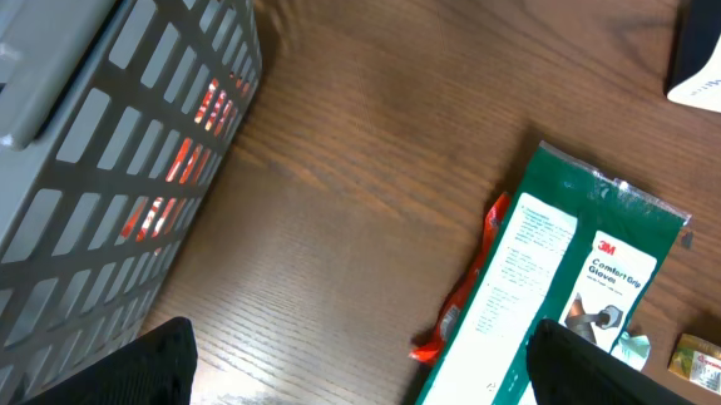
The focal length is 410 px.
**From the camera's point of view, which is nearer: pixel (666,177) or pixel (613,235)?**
That would be pixel (613,235).

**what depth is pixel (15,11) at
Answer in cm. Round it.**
It's about 9 cm away.

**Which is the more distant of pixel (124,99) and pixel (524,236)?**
Pixel (524,236) is the more distant one.

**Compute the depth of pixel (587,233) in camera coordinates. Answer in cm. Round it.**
33 cm, roughly.

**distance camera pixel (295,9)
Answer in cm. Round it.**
Somewhere near 38 cm.

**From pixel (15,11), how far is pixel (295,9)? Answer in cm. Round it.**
Around 31 cm.

